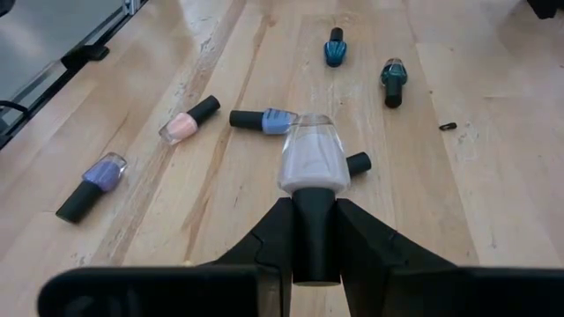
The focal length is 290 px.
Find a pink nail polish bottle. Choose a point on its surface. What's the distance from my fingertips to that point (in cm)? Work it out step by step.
Where the fingertips would meet: pixel (311, 208), depth: about 10.9 cm
Pink nail polish bottle: pixel (182, 124), depth: about 26.4 cm
Ahead = object depth - fingertip depth = 26.4 - 10.9 = 15.5 cm
Right of the fingertips: about -10.4 cm
Down from the fingertips: about -5.1 cm
Straight-line distance = sqrt(ahead^2 + right^2 + down^2) = sqrt(15.5^2 + (-10.4)^2 + (-5.1)^2) = 19.3 cm
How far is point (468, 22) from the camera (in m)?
0.355
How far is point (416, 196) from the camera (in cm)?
20.9
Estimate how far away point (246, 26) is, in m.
0.403
